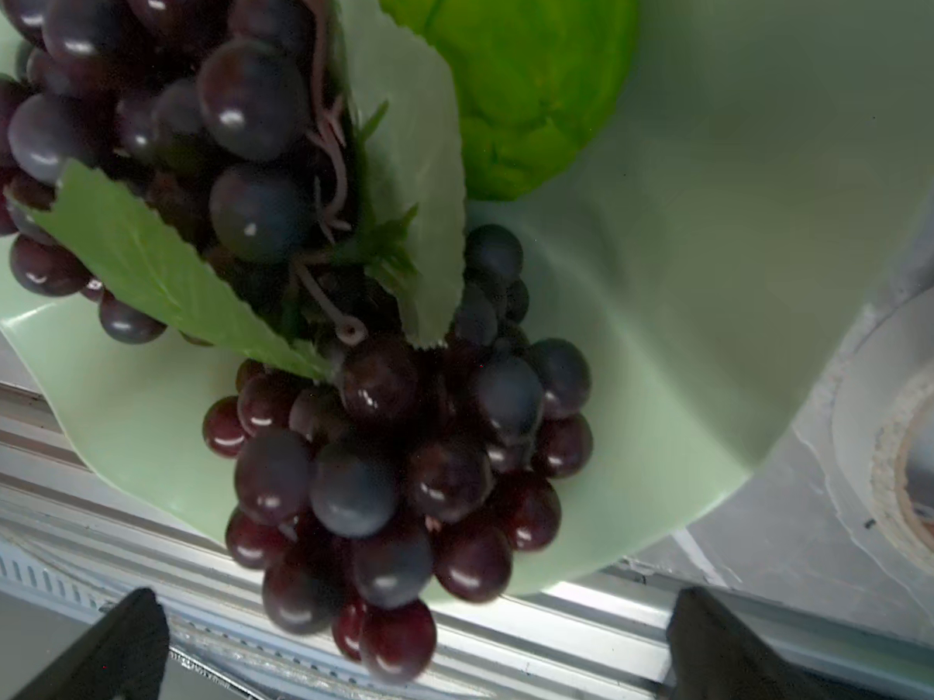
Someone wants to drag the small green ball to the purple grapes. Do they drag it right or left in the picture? left
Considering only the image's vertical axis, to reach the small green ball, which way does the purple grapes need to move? up
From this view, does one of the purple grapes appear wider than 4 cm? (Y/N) N
